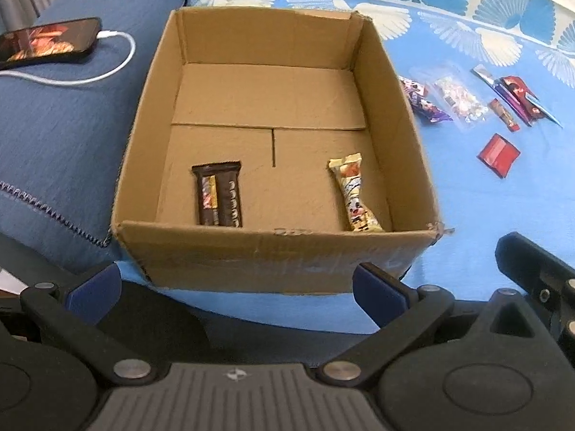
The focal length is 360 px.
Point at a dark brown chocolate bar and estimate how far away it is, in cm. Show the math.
Position in the image: (218, 195)
Edges: (196, 195), (239, 194)
Size in pixels = √((239 - 196)² + (195 - 194)²) = 43 px
True size ≈ 4.5 cm
Depth = focal length × true size / size in pixels = 360 × 4.5 / 43 = 37.7 cm
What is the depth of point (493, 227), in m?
0.378
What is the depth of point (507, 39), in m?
0.604
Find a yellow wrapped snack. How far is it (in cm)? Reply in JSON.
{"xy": [355, 193], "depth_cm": 35.7}
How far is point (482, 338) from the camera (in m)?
0.060
